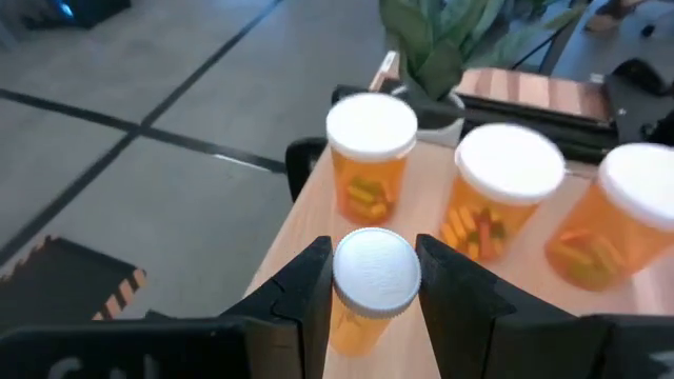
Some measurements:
Q: The white round cap at (509, 159) less wide than 0.07 m? Write 1 for yes and 0 for no.
A: 1
Q: Give me the range from the camera to the white round cap at (509, 159). [metres] Round it.
A: 0.15
